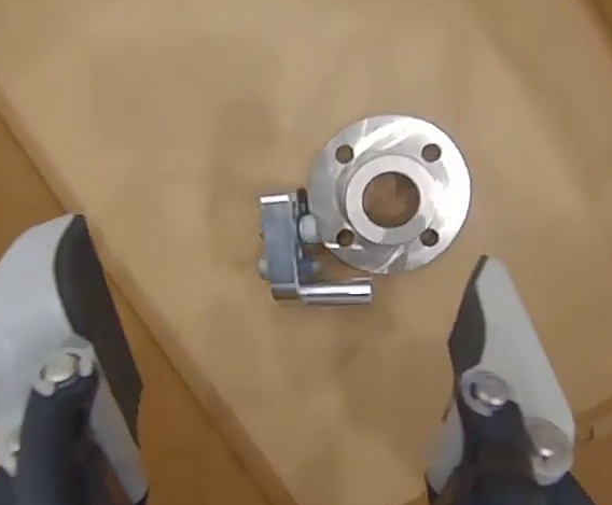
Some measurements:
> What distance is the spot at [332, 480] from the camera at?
210 millimetres
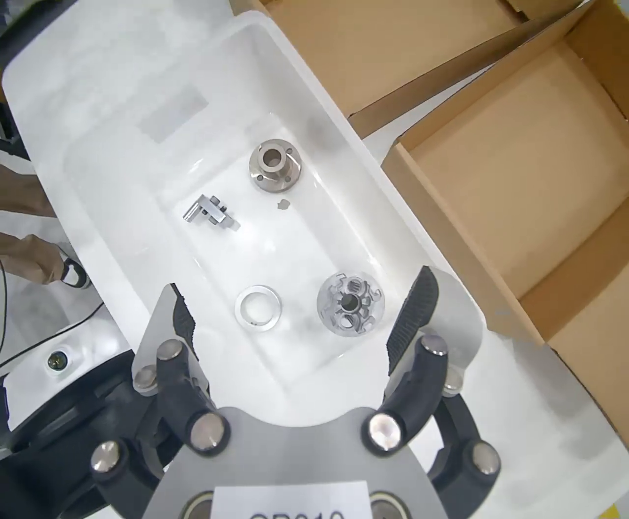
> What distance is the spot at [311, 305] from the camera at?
260 millimetres
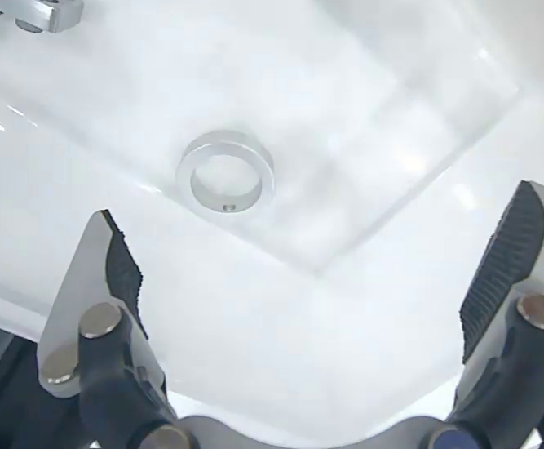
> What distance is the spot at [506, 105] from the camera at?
192 millimetres
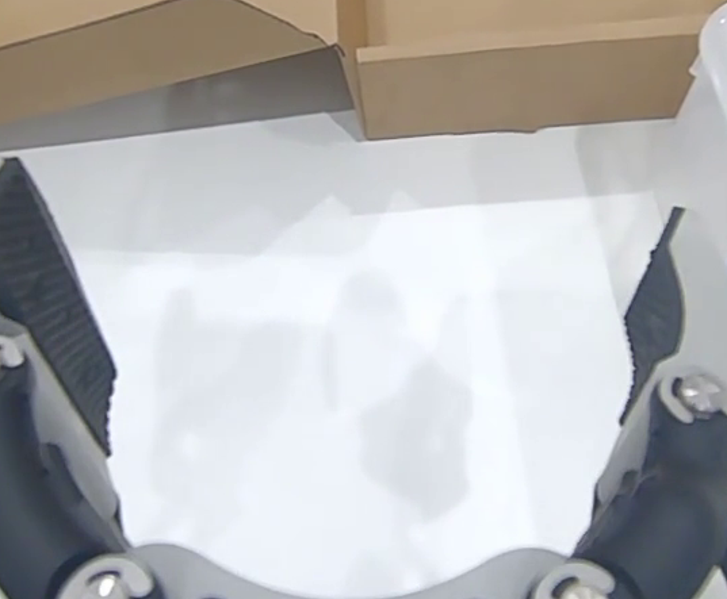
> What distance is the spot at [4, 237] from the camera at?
94 millimetres
